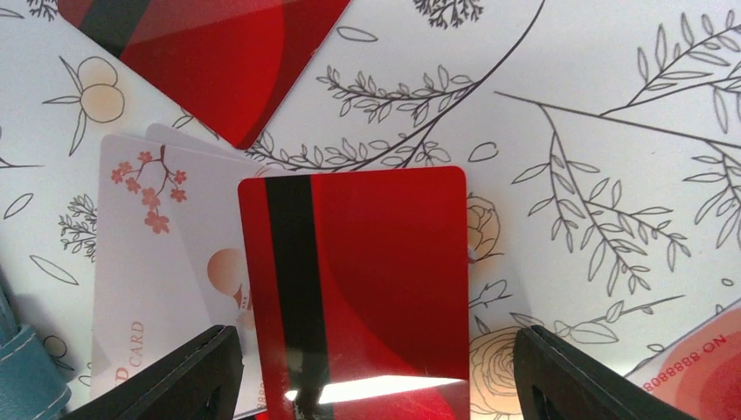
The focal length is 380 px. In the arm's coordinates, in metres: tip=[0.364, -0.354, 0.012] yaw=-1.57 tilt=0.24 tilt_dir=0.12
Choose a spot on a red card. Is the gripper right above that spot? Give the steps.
Red card: pixel (356, 234)
Going straight down, the gripper lands at: (379, 339)
Offset right in the image ~ -0.005 m
Offset up in the image ~ 0.029 m
Image right, in the arm's axes = (cos(yaw), sin(yaw)) = (cos(-1.57), sin(-1.57)) = (0.001, -1.000)
Image up, in the arm's axes = (-sin(yaw), cos(yaw)) = (1.000, 0.001)
Move = offset right * image right + offset up * image up = -0.005 * (0.001, -1.000) + 0.029 * (1.000, 0.001) = (0.029, 0.005) m
New position = tip + move = (0.364, -0.354) + (0.029, 0.005) = (0.393, -0.349) m
Distance to move = sqrt(0.029**2 + 0.005**2) = 0.029 m
Lined up (within 0.02 m)? 0.029 >= 0.02, so no
